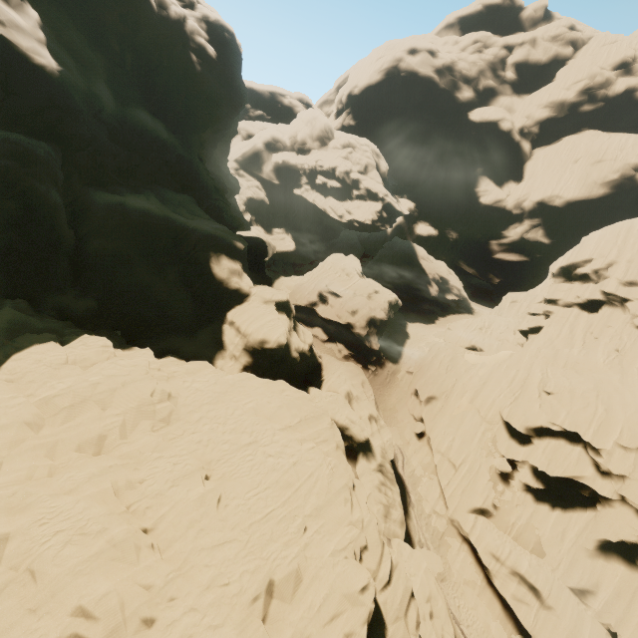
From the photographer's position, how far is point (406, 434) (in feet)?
121

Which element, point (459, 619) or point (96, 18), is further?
point (96, 18)

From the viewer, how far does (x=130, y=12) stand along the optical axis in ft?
105

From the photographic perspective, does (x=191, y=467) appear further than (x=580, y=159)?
No

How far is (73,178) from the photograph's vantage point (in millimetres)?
26766

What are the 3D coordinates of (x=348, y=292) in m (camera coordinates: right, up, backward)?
(4.46, 4.00, -48.34)

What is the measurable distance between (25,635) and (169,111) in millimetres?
41843

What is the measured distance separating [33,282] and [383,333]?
4210 centimetres

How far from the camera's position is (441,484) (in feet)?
103

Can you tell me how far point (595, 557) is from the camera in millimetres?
23562

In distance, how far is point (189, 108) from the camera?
35906mm

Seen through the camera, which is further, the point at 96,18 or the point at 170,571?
the point at 96,18

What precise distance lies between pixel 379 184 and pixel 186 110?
37654 millimetres

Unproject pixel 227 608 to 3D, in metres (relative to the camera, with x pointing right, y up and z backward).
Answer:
(-3.38, -10.72, -11.81)

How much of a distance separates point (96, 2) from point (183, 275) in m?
26.3

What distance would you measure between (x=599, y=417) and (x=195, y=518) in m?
31.4

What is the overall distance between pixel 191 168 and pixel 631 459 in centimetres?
4960

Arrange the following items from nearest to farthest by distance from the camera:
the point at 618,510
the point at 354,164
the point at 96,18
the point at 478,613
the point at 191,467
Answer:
the point at 191,467 < the point at 618,510 < the point at 478,613 < the point at 96,18 < the point at 354,164

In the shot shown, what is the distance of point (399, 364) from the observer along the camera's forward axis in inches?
1833

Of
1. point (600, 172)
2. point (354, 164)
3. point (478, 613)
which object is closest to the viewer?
point (478, 613)

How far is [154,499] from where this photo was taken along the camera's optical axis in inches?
543

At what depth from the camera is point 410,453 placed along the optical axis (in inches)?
1382

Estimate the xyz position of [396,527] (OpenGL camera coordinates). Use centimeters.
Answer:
(613, -1657, -2531)
